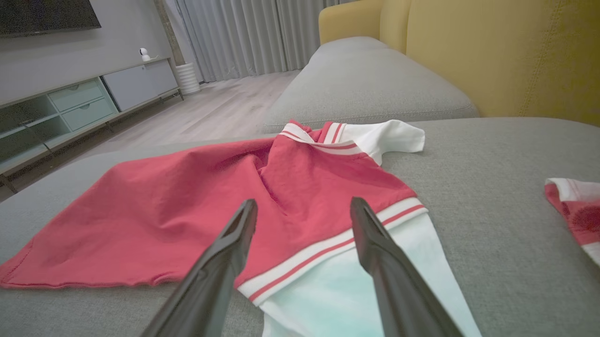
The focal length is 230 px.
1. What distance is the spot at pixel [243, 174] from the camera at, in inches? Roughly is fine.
10 inches.
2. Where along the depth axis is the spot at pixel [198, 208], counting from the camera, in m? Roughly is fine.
0.24 meters.
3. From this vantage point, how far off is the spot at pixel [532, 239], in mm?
165 millimeters.
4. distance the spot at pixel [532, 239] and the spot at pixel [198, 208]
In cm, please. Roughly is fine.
29 centimeters.
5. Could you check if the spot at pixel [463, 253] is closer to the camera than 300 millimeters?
Yes.
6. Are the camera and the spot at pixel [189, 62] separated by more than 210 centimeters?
Yes.
